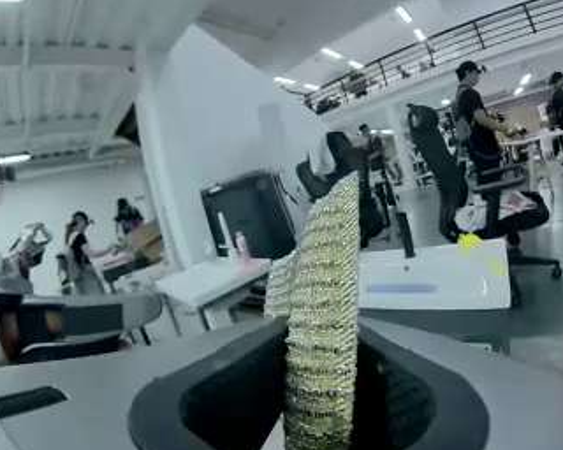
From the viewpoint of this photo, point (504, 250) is 0.68 m away.
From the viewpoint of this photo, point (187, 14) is 1.62 m away.
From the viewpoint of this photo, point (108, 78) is 2.46 m away.
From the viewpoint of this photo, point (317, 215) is 0.10 m away.
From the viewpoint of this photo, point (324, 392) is 0.08 m away.
